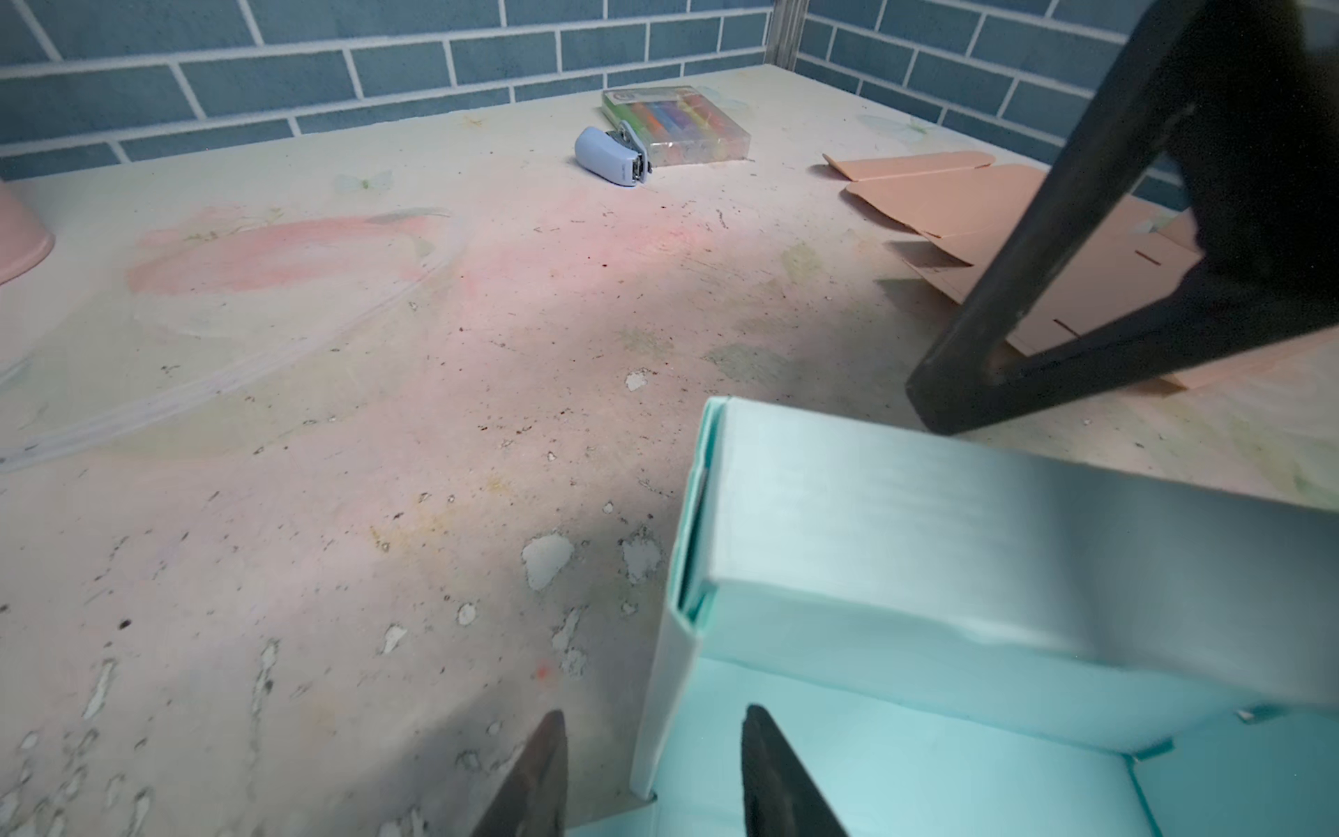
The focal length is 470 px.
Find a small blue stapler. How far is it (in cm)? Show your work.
Position in the image: (611, 152)
Endpoints: (578, 162), (646, 150)
Span in pixels = sqrt((646 - 578)^2 + (162 - 150)^2) = 69 px
Actual span: about 6.0 cm
Distance = focal length * actual span / span in pixels = 470 * 6.0 / 69 = 40.9 cm
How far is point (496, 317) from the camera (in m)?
0.269
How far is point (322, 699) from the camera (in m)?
0.145
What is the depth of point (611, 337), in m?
0.263
